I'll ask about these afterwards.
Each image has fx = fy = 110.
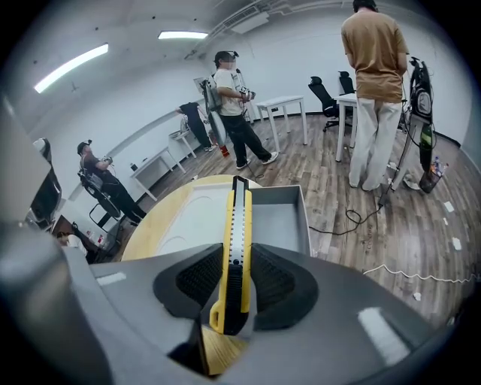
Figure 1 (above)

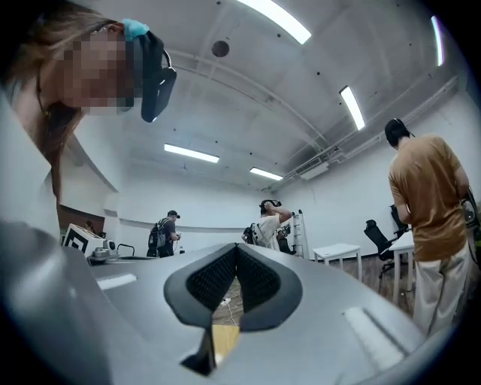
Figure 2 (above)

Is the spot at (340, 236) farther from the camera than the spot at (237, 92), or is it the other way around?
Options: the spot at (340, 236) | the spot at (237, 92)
the spot at (340, 236)

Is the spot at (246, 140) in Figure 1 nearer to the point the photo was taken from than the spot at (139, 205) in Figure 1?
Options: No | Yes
Yes

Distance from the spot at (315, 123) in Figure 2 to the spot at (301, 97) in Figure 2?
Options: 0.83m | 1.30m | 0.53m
0.83m

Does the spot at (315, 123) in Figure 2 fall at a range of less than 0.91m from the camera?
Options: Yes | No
No

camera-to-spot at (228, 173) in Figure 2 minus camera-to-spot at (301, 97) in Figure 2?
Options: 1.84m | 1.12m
1.84m

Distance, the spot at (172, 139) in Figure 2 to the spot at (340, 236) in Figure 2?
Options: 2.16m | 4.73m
4.73m

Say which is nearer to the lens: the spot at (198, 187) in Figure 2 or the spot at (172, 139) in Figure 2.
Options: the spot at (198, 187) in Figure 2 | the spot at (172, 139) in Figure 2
the spot at (172, 139) in Figure 2

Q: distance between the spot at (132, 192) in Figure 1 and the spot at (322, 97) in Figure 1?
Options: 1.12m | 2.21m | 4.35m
4.35m

